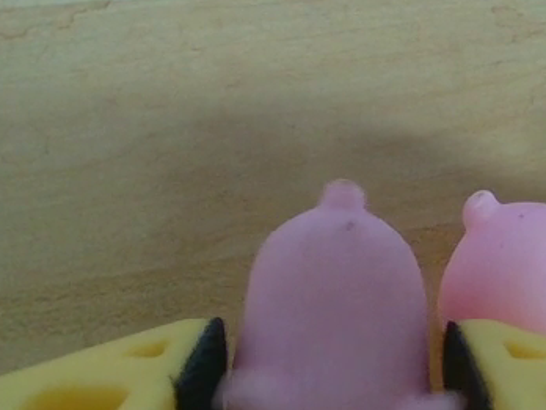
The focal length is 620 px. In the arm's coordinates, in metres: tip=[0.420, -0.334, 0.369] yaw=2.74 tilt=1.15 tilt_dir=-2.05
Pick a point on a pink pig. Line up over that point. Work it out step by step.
Pink pig: pixel (327, 399)
Where the gripper would land: (336, 310)
Gap right in the picture ≈ -0.003 m
Gap up in the picture ≈ -0.015 m
Picture right, in the arm's axes = (cos(yaw), sin(yaw)) = (cos(2.74), sin(2.74)) = (-0.920, 0.391)
Picture up, in the arm's axes = (-sin(yaw), cos(yaw)) = (-0.391, -0.920)
Move = gap right · picture right + gap up · picture up = -0.003 · (-0.920, 0.391) + (-0.015) · (-0.391, -0.920) = (0.009, 0.013) m
Target = tip + move = (0.420, -0.334) + (0.009, 0.013) = (0.429, -0.321) m
Length of the move = √(0.009² + 0.013²) = 0.016 m
Lined up to begin with (within 0.02 m)? 0.016 < 0.02, so yes
